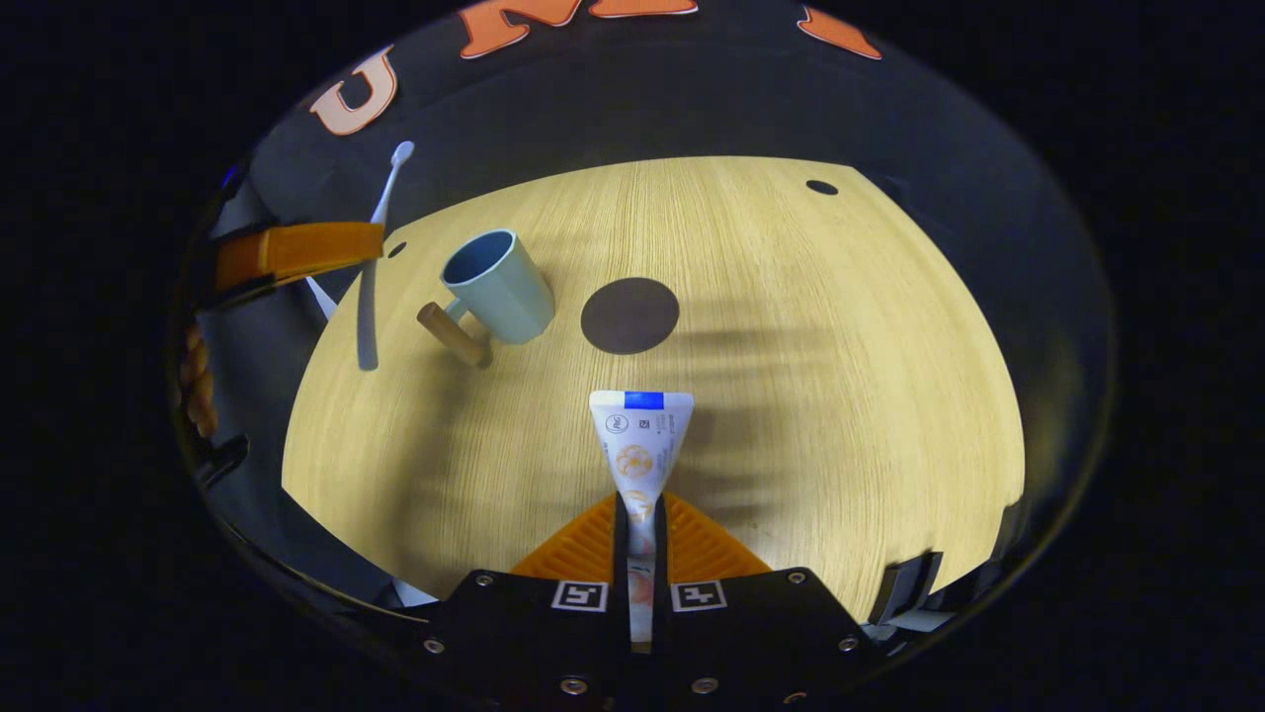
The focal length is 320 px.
Q1. In this image, is the coaster narrower than 0.2 m? True or false?
A1. true

Q2. Need the closer of the wooden table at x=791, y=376 and the white toothpaste tube to the camera.
A2. the white toothpaste tube

Q3. What is the depth value of the cup in m?
A3. approx. 0.218 m

